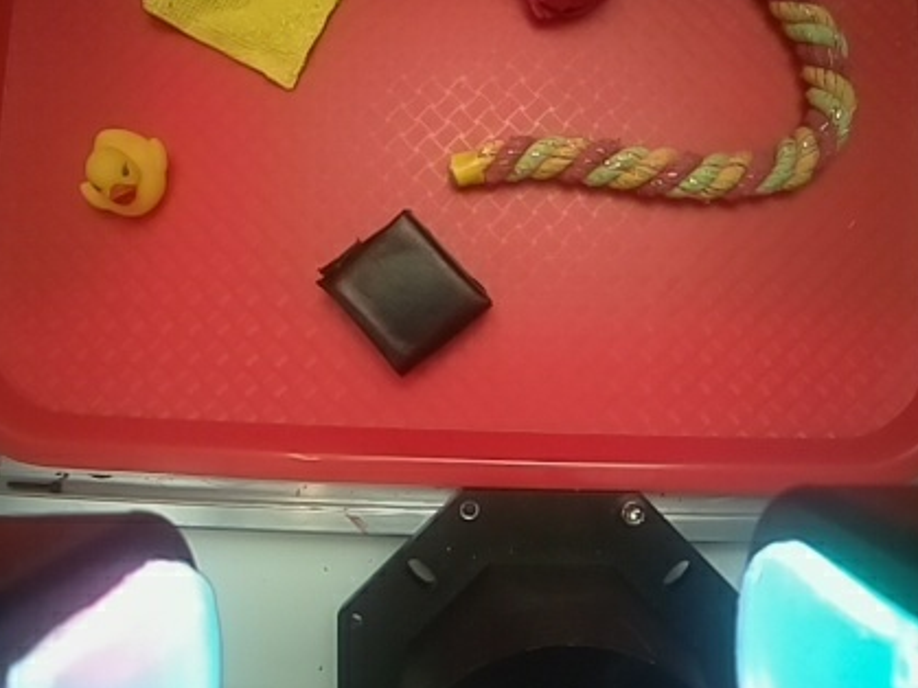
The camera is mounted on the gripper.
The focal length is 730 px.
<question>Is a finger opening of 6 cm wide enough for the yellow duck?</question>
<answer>yes</answer>
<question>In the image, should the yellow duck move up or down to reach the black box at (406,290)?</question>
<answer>down</answer>
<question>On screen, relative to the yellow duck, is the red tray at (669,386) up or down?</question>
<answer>down</answer>
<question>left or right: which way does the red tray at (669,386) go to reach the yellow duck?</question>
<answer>left</answer>
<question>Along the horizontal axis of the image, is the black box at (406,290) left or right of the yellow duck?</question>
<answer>right</answer>
